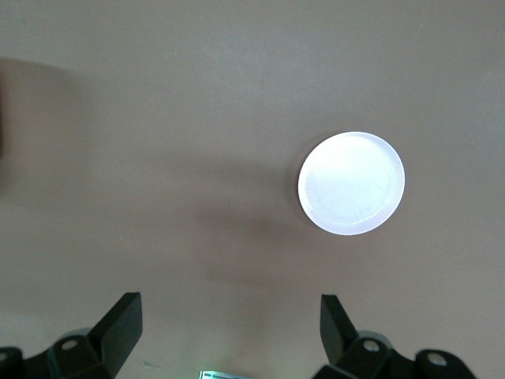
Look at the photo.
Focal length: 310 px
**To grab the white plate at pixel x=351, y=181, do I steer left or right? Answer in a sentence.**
In the photo, the white plate at pixel x=351, y=181 is found to the right of the gripper.

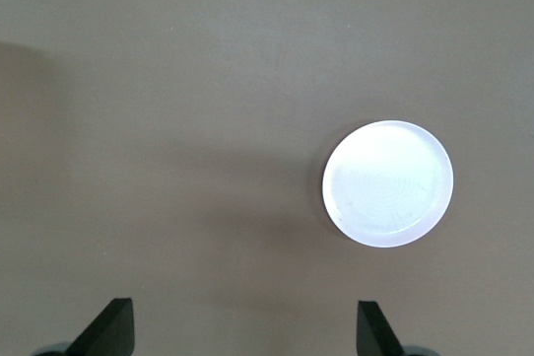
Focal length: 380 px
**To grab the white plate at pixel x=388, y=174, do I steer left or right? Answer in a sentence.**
In the photo, the white plate at pixel x=388, y=174 is found to the right of the gripper.

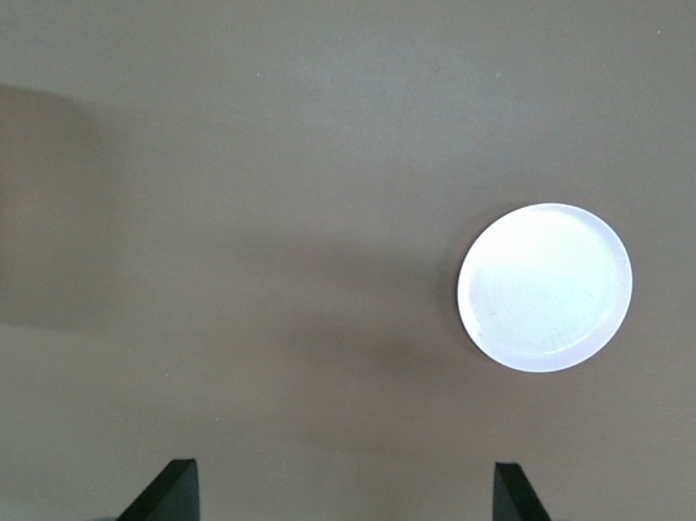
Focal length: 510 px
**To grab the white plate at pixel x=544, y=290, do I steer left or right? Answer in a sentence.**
In the photo, the white plate at pixel x=544, y=290 is found to the right of the gripper.

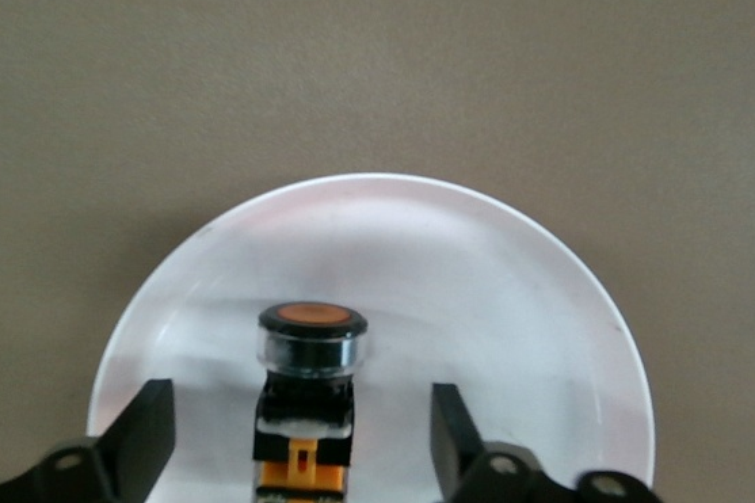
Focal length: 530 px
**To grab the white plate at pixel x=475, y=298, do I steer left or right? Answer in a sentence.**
In the photo, the white plate at pixel x=475, y=298 is found to the right of the gripper.

